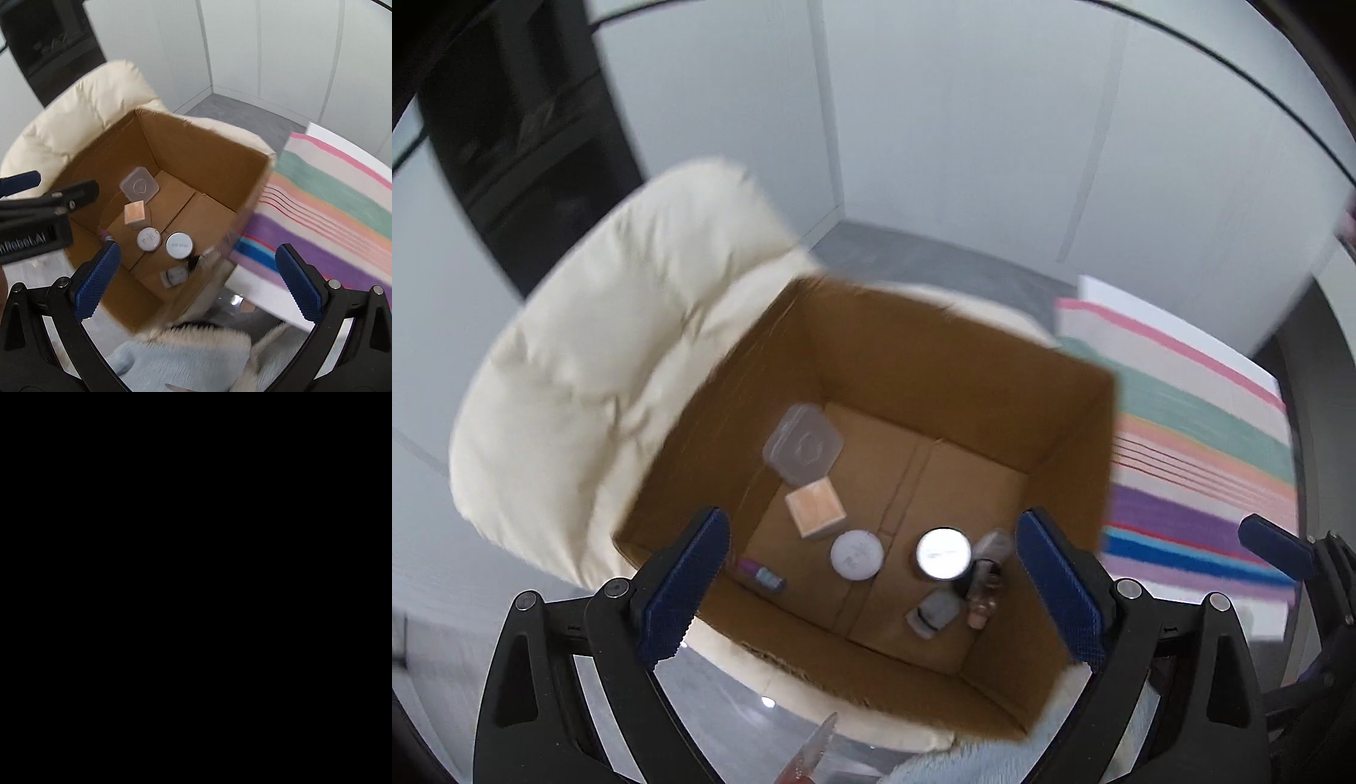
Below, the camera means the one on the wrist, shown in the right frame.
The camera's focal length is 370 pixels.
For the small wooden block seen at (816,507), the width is 2.2 in.
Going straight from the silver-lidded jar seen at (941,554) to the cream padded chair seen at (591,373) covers 15.7 in.
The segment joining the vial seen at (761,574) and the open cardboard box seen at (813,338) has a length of 10.5 in.
